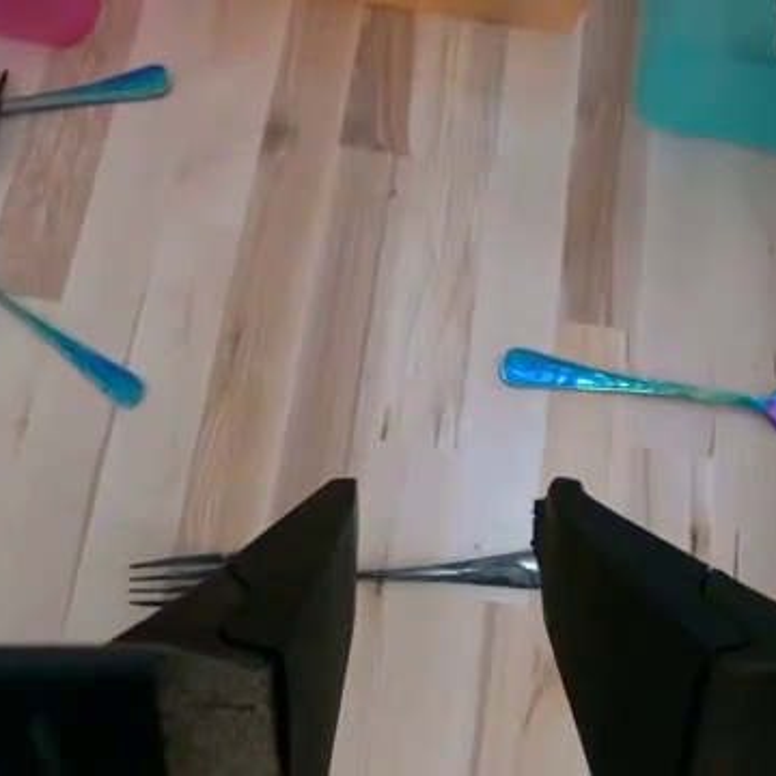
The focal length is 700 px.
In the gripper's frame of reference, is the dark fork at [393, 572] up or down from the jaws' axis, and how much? down: 15cm
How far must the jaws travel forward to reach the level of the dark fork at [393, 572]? roughly 19cm
